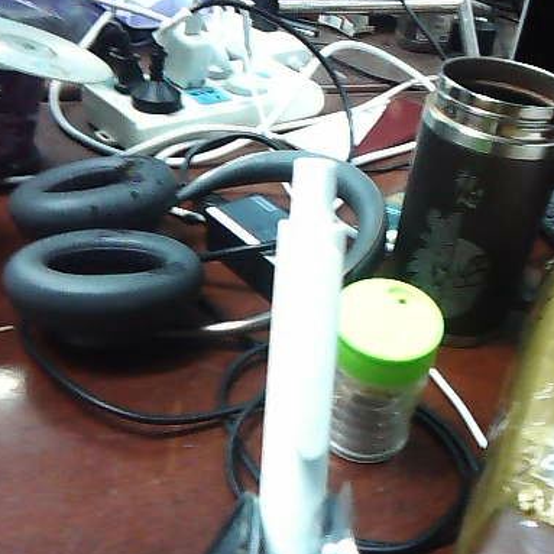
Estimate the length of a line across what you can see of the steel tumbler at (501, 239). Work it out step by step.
Physical span ≈ 16.3 cm
Edge pixels: (478, 341), (541, 67)
Span in pixels = √((541 - 478)² + (341 - 67)²) = 281 px
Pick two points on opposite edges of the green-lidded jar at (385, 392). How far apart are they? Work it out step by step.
Physical span ≈ 8.9 cm
Edge pixels: (380, 461), (395, 281)
Span in pixels = √((395 - 380)² + (461 - 281)²) = 181 px
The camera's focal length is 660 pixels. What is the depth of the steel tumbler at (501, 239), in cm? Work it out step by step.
Depth = focal length · physical span / span in pixels = 660 · 16.3 / 281 = 38.3 cm
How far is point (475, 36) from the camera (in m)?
0.846
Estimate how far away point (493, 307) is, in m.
0.391
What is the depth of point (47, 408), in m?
0.324
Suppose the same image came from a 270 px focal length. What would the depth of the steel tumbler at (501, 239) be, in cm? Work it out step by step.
Depth = focal length · physical span / span in pixels = 270 · 16.3 / 281 = 15.7 cm
